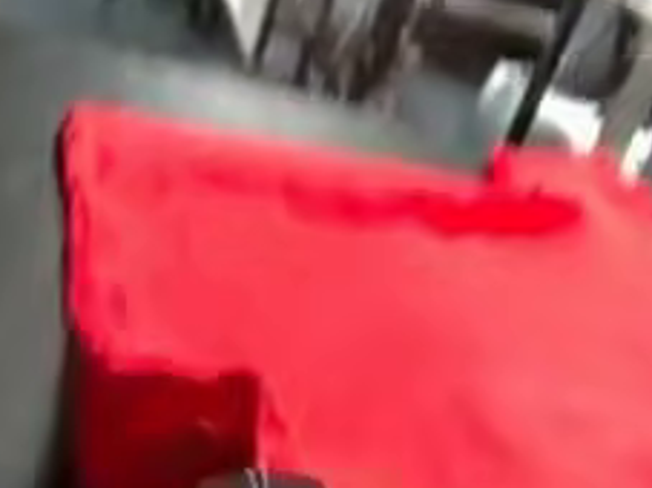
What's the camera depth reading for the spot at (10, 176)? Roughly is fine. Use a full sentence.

The camera sees the spot at (10, 176) at a depth of 0.48 metres.

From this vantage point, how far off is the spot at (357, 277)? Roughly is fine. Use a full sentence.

In this image, the depth of the spot at (357, 277) is roughly 0.50 metres.

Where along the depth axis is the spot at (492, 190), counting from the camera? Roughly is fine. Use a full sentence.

The distance between the camera and the spot at (492, 190) comes out to 0.64 metres.

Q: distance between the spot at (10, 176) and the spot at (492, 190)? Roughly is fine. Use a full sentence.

The distance separating the spot at (10, 176) and the spot at (492, 190) is roughly 0.32 metres.

